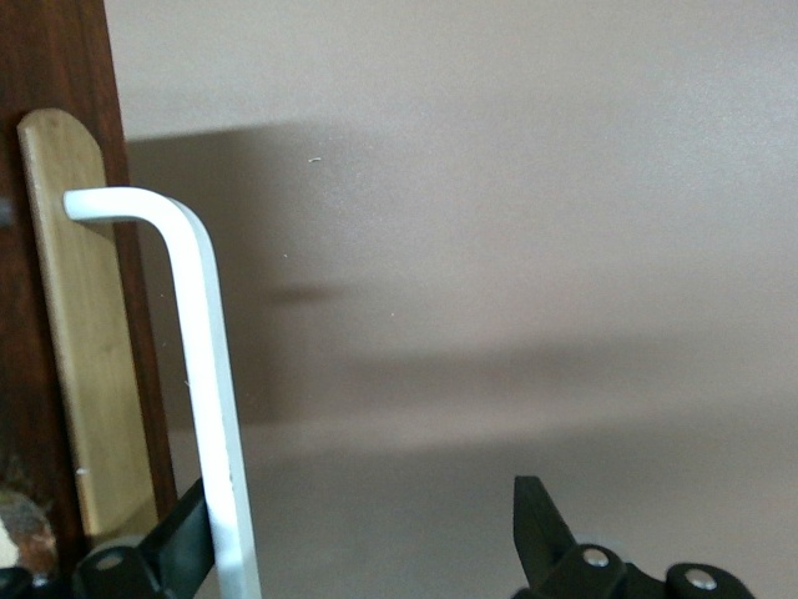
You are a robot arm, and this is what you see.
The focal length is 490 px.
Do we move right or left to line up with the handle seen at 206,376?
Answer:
Left.
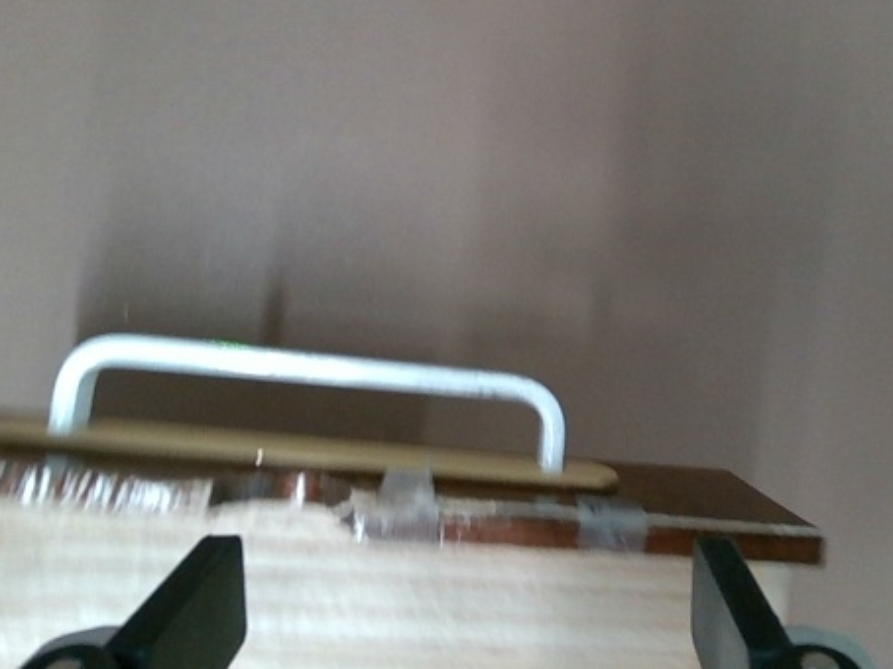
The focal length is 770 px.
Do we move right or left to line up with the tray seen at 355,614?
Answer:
Left.
